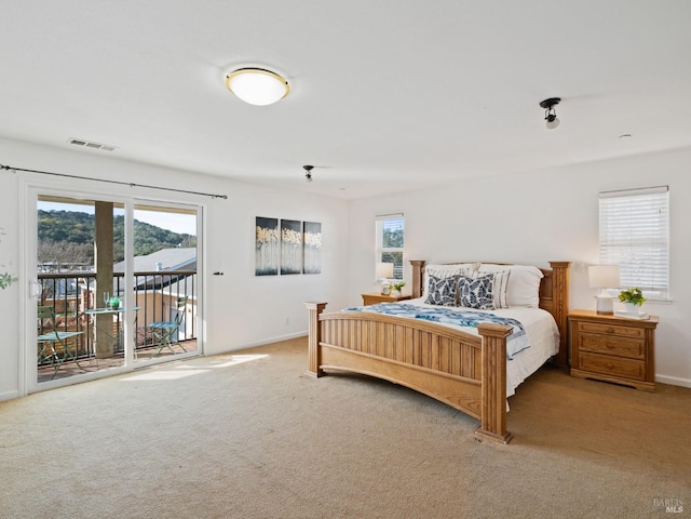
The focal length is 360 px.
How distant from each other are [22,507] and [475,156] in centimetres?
421

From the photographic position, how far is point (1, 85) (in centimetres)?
220

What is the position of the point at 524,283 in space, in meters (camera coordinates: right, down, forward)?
(2.04, 0.28, 4.14)

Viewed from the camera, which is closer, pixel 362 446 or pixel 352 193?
pixel 362 446

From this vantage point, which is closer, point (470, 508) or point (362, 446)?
point (470, 508)

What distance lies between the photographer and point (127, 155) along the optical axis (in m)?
3.69

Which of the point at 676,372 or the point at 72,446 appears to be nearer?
the point at 72,446

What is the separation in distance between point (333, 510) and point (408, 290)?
396cm

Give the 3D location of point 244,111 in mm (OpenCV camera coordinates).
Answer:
(-731, -1067, 2629)

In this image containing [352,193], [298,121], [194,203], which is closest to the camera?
[298,121]

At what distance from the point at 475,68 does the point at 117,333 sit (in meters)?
4.34

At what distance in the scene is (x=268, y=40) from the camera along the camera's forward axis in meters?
1.76

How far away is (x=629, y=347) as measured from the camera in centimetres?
341

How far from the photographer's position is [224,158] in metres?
3.82

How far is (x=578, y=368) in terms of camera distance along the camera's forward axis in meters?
3.71

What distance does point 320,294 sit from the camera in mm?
6004

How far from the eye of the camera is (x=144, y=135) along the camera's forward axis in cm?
310

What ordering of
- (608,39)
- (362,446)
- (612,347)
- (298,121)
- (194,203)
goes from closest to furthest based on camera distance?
(608,39) < (362,446) < (298,121) < (612,347) < (194,203)

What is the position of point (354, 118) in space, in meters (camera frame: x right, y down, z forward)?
(0.07, -1.07, 2.76)

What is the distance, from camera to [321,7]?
1.53m

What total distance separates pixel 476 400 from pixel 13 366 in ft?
13.0

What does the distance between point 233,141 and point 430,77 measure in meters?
1.88

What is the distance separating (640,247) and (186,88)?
438 cm
